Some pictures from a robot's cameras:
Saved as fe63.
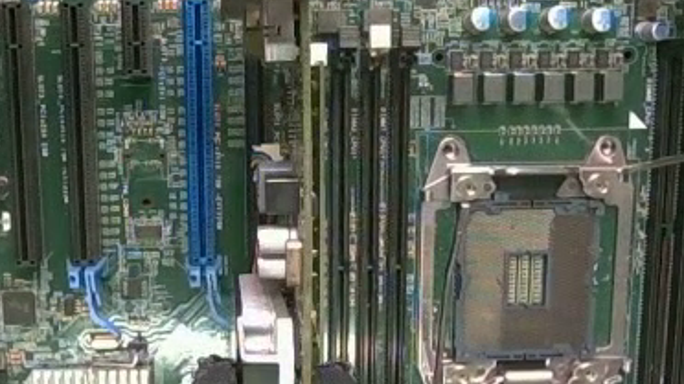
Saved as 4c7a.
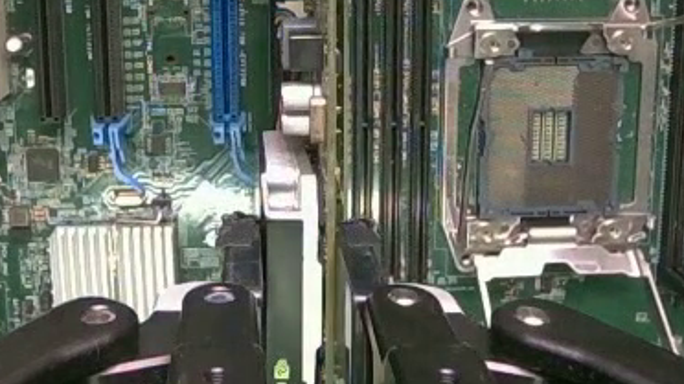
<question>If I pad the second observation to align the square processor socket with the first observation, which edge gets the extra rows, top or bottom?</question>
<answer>Top.</answer>
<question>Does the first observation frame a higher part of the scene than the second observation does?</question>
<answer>Yes.</answer>
